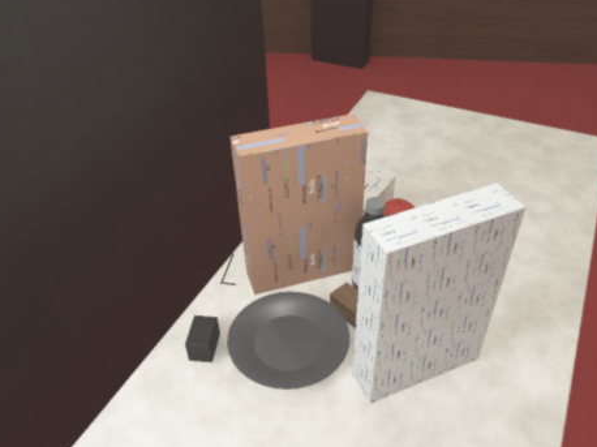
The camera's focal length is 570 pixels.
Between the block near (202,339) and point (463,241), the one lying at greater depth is the block near (202,339).
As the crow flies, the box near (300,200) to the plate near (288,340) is 0.225 m.
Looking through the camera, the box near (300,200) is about 0.879 m away.
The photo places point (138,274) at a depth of 1.358 m.
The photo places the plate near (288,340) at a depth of 0.898 m.
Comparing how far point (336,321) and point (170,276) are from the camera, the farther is point (170,276).
